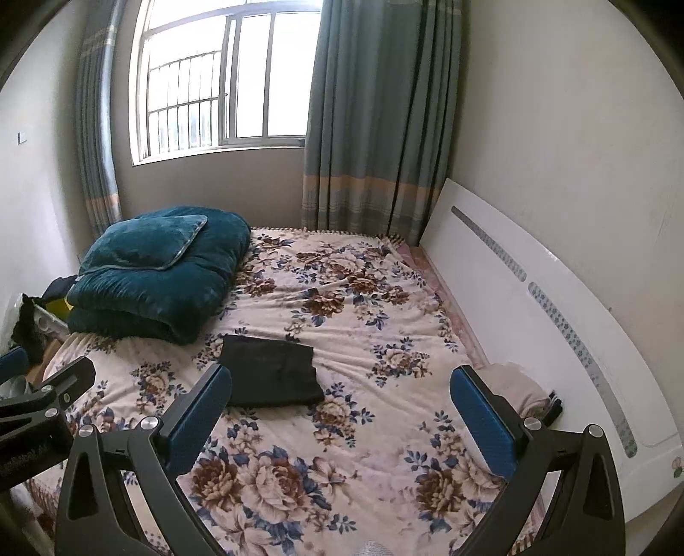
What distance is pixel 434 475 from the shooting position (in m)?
0.555

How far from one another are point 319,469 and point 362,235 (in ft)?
4.373

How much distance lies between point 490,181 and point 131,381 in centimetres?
173.3

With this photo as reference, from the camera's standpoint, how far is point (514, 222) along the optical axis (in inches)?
35.03

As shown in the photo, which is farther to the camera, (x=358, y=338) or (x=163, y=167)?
(x=163, y=167)

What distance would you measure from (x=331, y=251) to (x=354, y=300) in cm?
39.3

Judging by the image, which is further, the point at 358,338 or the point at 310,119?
the point at 310,119

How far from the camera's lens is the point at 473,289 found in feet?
3.639

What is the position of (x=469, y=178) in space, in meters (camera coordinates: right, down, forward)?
(0.720, -0.621, 1.257)

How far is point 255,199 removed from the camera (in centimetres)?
163.9

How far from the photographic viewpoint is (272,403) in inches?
27.79

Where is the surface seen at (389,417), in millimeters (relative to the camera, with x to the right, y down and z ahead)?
(143, 384, 711)

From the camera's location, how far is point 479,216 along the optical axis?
1.123 metres

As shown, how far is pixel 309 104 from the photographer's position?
4.078 feet

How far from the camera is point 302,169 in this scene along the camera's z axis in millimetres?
1548

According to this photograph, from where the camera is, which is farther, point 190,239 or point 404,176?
point 404,176

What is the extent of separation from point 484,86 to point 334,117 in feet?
2.967

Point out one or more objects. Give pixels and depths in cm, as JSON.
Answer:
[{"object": "white headboard", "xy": [556, 308], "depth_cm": 63.6}, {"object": "floral bed cover", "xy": [364, 325], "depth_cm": 99.7}, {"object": "dark folded garment", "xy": [272, 371], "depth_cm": 78.4}, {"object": "pillow", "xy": [142, 243], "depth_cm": 88.1}]
